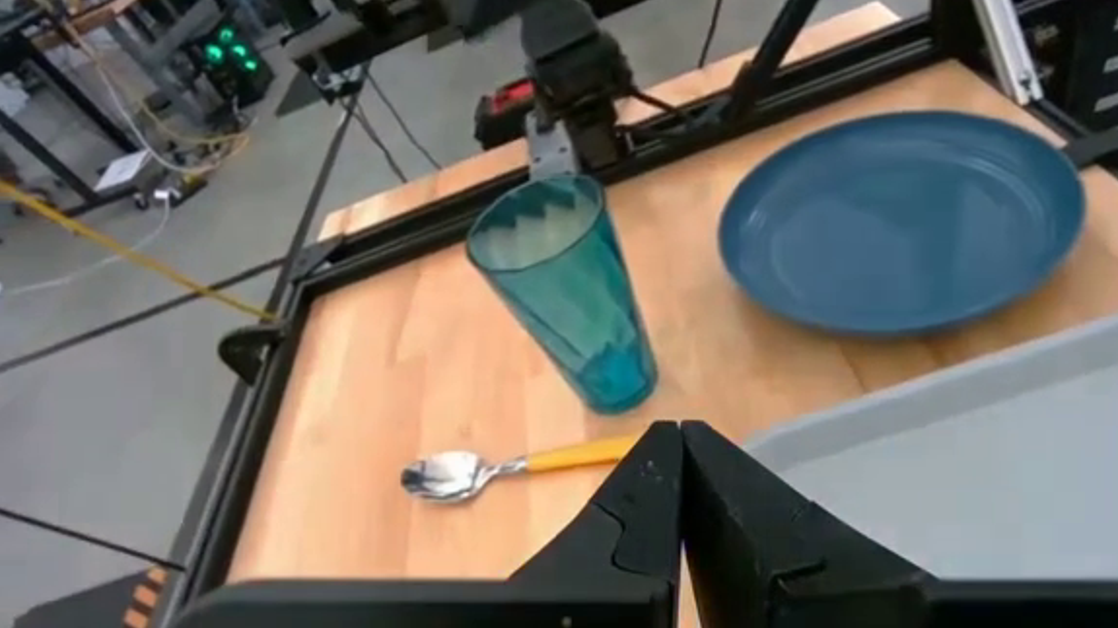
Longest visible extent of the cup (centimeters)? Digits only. 16.0
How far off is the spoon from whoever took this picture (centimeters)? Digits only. 45.4
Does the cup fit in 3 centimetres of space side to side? No.
